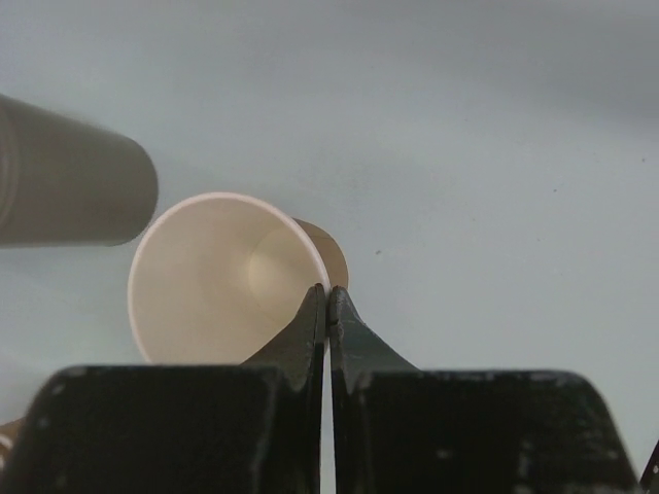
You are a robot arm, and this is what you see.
Which is farther away in this picture, the spot at (514, 72) or the spot at (14, 135)?

The spot at (514, 72)

Is the spot at (64, 91) farther from the camera than the spot at (232, 199)?

Yes

How far apart are the spot at (14, 135) and the spot at (18, 148) in real space, point to point?

Roughly 0.009 m

How far away does the spot at (18, 148) sit from the point where this was shot?

Roughly 0.235 m

